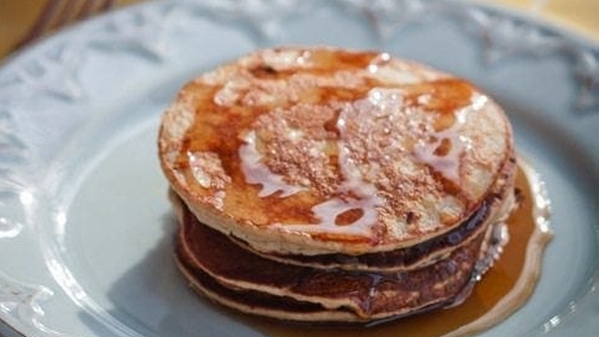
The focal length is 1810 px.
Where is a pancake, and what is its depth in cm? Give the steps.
Location: (336, 185)
Edges: (166, 175), (511, 193)
Size in pixels = sqrt((511 - 166)^2 + (193 - 175)^2) = 345 px
True size ≈ 10.0 cm
Distance from the camera = focal length * true size / size in pixels = 1810 * 10.0 / 345 = 52.5 cm
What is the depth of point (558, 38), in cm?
60.2
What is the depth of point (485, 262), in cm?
53.5
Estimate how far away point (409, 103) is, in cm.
54.7
